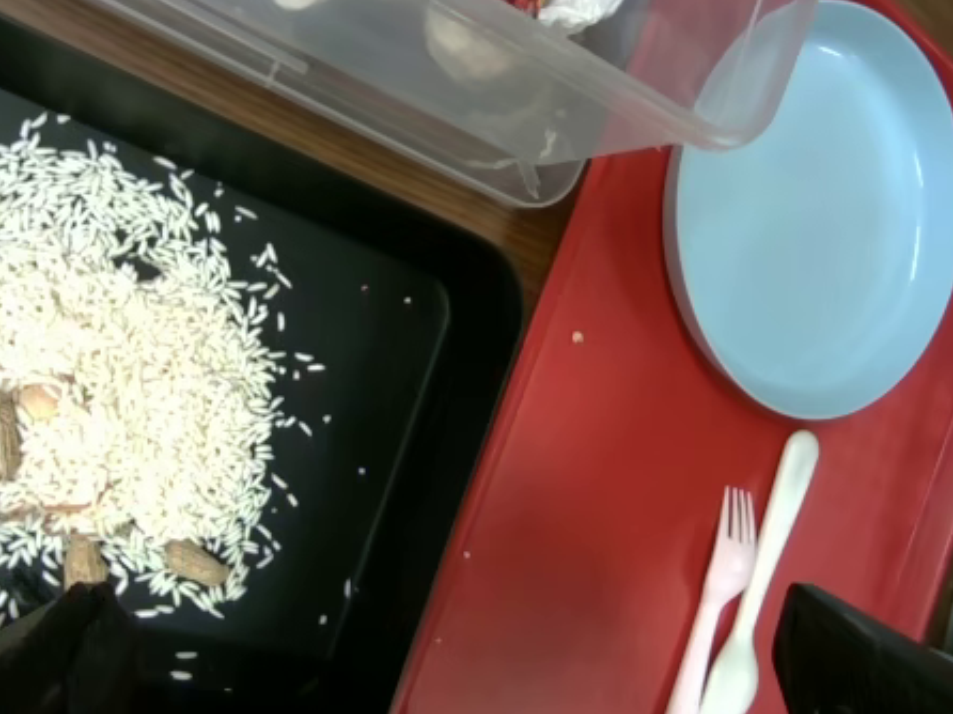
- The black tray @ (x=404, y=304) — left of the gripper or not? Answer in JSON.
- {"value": true}
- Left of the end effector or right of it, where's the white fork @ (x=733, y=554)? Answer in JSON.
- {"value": "right"}
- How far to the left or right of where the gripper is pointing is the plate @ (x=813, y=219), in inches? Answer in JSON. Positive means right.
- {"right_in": 6.7}
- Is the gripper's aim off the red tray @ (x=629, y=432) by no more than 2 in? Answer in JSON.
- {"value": false}
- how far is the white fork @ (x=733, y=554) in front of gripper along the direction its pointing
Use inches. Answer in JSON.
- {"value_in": 7.3}
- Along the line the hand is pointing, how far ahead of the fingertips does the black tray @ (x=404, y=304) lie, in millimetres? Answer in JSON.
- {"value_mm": 168}
